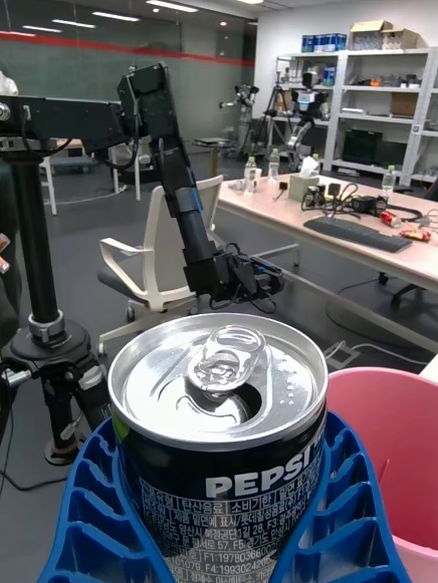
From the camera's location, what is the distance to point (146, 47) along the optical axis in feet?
22.278

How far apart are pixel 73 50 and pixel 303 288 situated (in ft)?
19.462

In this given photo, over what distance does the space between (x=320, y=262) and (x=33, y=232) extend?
10.350 feet

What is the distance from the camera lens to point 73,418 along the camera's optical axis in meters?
0.634

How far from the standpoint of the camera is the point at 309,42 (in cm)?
669.7

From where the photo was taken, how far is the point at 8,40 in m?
5.862

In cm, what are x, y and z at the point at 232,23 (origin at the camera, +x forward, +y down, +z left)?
(734.5, -511.2, -25.9)

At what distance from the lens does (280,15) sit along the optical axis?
23.309ft

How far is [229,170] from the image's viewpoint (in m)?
6.412

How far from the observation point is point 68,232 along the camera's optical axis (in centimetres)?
384.4

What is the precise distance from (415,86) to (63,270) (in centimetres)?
588.2

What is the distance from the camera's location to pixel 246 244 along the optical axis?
369.4 cm

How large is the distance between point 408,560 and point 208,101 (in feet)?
27.305

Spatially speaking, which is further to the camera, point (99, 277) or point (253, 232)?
point (253, 232)

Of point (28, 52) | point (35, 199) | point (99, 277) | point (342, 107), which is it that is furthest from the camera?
point (342, 107)

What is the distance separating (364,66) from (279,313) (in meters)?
5.851

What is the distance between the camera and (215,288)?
0.469 meters

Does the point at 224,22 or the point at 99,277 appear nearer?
the point at 99,277

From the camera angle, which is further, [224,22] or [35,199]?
[224,22]

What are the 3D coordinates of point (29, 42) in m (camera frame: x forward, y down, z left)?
(5.997, -3.841, 2.917)

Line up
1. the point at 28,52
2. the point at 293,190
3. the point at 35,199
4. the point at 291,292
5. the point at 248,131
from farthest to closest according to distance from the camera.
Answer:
the point at 248,131 → the point at 28,52 → the point at 291,292 → the point at 293,190 → the point at 35,199

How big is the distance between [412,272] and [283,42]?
24.528 feet

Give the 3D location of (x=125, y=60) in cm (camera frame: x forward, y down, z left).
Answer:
(670.8, -399.0, 162.0)
